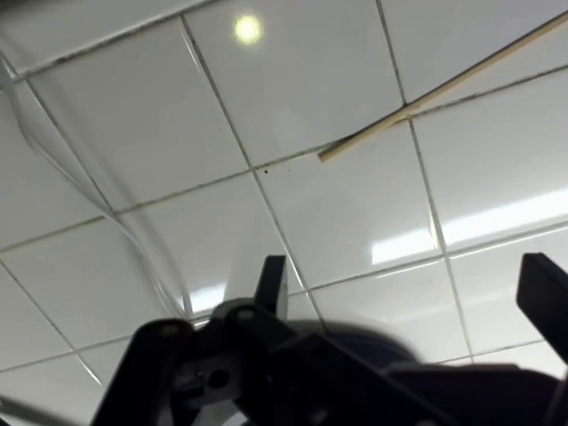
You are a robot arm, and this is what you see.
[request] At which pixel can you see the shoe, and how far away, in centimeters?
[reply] I can't answer that: there isn't a shoe in the photo.
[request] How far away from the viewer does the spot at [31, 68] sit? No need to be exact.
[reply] 29 cm from the camera.
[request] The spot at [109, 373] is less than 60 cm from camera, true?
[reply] Yes.
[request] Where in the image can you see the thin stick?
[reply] [415, 107]
